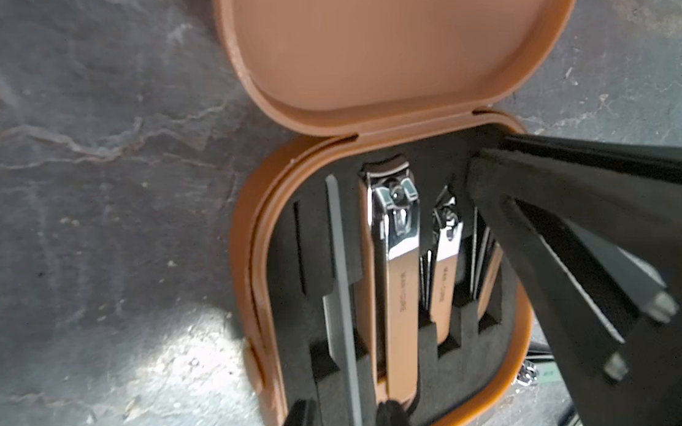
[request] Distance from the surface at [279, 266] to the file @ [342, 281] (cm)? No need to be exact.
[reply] Approx. 2 centimetres.
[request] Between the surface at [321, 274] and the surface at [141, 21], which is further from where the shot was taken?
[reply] The surface at [321, 274].
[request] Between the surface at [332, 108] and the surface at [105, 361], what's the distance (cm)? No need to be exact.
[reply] Approx. 8 centimetres.
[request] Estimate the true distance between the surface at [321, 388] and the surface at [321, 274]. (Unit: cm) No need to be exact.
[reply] Approx. 3 centimetres.
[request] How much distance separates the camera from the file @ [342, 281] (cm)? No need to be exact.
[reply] Approx. 12 centimetres.
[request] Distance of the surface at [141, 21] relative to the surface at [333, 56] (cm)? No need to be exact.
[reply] Approx. 4 centimetres.
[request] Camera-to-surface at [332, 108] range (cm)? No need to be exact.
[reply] Approx. 10 centimetres.
